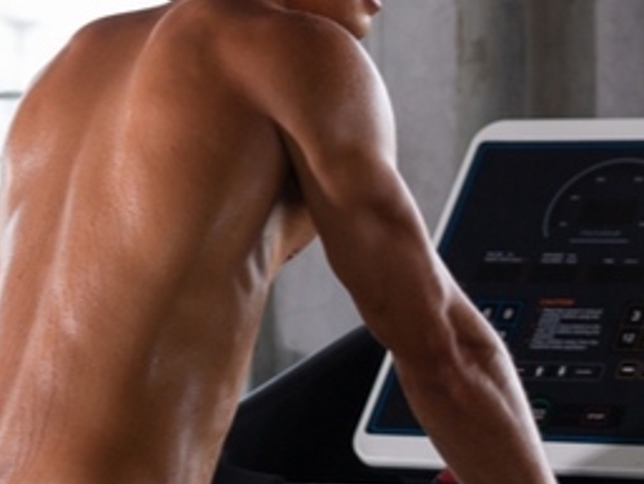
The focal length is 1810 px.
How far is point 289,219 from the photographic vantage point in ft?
5.49

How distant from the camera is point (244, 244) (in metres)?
1.61

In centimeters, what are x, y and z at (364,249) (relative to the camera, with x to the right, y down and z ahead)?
(4, 1, 159)

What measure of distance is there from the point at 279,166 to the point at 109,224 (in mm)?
161

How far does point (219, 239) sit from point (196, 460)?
203 mm

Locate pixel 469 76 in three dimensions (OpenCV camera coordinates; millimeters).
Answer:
(236, -265, 2932)

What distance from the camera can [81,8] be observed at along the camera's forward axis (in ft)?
11.6

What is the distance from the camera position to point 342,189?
1.59m

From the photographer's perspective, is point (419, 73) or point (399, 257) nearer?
point (399, 257)

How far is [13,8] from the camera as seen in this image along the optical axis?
3591mm

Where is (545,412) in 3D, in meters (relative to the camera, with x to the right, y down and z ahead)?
(0.26, 0.20, 2.09)

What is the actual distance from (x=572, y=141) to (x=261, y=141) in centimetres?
80

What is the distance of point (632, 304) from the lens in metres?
2.13

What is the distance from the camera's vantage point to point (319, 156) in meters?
1.58

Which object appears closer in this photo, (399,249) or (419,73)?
(399,249)

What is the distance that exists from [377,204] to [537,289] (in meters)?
0.65

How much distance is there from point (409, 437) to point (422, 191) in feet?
2.81

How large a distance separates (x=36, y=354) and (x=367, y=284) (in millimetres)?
301

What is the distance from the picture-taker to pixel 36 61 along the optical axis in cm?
357

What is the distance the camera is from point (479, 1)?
295cm
